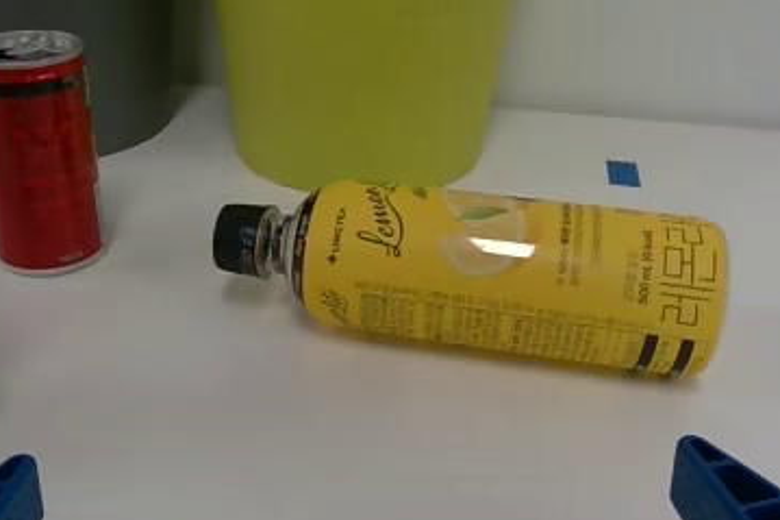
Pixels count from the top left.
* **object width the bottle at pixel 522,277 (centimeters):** 6
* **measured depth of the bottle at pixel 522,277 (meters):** 0.32
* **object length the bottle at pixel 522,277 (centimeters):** 20
